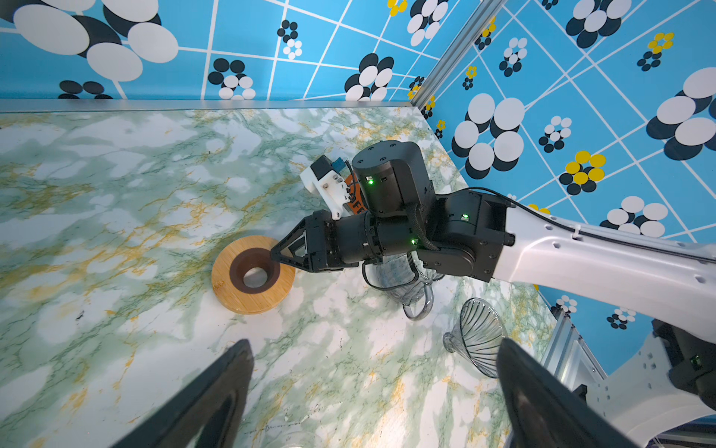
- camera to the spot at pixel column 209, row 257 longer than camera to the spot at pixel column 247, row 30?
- no
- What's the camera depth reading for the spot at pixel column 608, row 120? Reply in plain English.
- Roughly 551 mm.
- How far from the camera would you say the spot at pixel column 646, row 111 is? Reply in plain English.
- I'd estimate 508 mm.
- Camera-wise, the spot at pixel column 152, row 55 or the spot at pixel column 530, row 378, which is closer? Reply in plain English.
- Should be the spot at pixel column 530, row 378.
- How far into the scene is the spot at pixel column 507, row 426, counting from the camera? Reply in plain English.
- It's 443 mm away.
